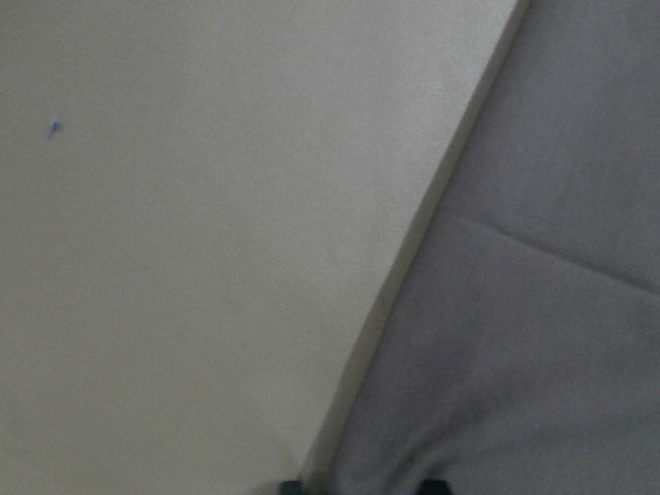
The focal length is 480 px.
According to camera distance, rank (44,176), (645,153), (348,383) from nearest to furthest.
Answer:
(44,176) < (348,383) < (645,153)

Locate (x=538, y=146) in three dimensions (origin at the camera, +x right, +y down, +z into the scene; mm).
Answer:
(74, -37, 171)

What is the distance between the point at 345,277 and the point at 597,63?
12.1 centimetres

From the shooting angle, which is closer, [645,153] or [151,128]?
[151,128]

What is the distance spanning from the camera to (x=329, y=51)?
15.4 centimetres

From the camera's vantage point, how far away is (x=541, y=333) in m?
0.168

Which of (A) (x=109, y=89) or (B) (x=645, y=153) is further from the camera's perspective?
(B) (x=645, y=153)

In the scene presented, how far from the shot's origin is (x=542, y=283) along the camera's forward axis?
171 mm

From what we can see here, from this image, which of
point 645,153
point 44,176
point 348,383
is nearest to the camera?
point 44,176

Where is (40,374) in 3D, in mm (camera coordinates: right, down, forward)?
(-86, 37, 142)

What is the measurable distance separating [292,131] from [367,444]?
0.342 ft

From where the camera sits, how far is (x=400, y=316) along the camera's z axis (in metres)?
0.162

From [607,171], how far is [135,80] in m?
0.166

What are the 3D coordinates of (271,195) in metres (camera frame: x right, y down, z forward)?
(-0.019, -0.017, 0.153)

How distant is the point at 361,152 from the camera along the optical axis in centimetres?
15.7

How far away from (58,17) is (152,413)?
12.1 centimetres

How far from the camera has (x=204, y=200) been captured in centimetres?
14.9

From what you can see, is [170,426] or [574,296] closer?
[170,426]

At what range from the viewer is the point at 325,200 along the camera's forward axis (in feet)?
0.511

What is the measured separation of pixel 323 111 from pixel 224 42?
37mm

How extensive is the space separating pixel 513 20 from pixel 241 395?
156mm

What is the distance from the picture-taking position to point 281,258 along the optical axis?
0.154 m

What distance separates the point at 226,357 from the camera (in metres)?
0.152
